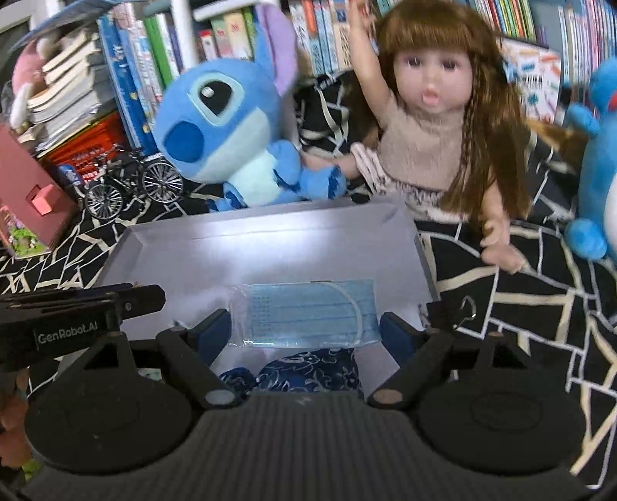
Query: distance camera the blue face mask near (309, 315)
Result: Approx. 0.15 m
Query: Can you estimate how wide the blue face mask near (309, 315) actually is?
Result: Approx. 0.04 m
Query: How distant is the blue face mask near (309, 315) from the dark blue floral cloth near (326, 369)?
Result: Approx. 0.04 m
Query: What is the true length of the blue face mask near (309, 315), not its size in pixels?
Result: Approx. 0.07 m
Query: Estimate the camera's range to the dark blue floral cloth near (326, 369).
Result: Approx. 0.16 m
